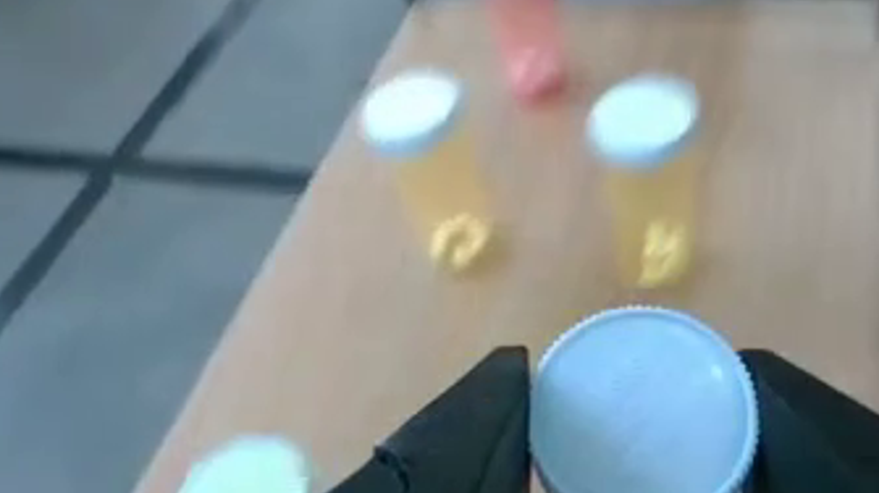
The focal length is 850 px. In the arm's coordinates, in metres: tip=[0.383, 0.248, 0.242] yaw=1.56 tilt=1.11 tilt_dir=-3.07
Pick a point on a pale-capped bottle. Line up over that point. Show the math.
Pale-capped bottle: pixel (638, 431)
Spot straight below the gripper: (648, 391)
Offset right in the picture ≈ -0.001 m
Offset up in the picture ≈ -0.012 m
Picture right, in the arm's axes = (cos(yaw), sin(yaw)) = (cos(1.56), sin(1.56)) = (0.011, 1.000)
Picture up, in the arm's axes = (-sin(yaw), cos(yaw)) = (-1.000, 0.011)
Move = offset right × picture right + offset up × picture up = -0.001 × (0.011, 1.000) + (-0.012) × (-1.000, 0.011) = (0.012, -0.001) m
New position = tip + move = (0.383, 0.248) + (0.012, -0.001) = (0.395, 0.247) m
Length of the move = √(0.012² + (-0.001)²) = 0.012 m
Lined up to begin with (within 0.02 m)? 0.012 < 0.02, so yes
